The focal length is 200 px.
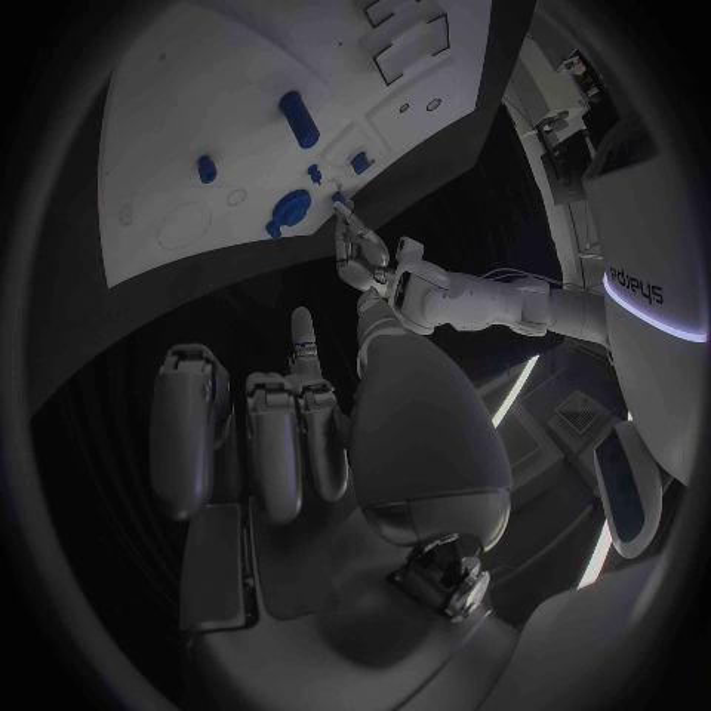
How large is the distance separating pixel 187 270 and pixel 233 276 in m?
0.14

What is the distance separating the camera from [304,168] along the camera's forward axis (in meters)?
0.20

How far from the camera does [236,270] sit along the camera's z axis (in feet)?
1.11

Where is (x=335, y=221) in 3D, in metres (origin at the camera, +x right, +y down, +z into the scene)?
(-0.038, -0.256, 0.435)

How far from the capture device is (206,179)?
0.10m

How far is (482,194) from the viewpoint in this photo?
963 mm

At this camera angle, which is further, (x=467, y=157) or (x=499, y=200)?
(x=499, y=200)

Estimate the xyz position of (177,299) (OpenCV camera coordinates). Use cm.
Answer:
(-29.8, -7.5, 25.6)

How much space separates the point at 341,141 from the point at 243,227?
0.517ft

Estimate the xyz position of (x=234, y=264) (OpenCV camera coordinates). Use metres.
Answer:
(-0.214, -0.133, 0.314)

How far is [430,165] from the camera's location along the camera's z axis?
0.37m

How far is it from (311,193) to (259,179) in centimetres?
11.3

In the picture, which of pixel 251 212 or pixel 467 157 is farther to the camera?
pixel 467 157

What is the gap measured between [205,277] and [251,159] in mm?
218

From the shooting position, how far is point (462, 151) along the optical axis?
0.35m

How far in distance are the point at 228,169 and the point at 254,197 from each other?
0.243ft

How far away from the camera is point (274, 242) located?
1.130 feet

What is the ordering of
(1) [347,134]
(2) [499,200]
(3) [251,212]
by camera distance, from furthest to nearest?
(2) [499,200], (3) [251,212], (1) [347,134]

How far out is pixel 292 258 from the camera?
49.8 centimetres

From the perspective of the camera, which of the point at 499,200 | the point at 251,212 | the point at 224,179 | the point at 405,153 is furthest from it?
the point at 499,200

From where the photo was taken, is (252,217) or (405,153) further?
(405,153)

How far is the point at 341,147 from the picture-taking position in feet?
0.61

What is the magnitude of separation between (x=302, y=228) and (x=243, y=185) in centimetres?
21.3
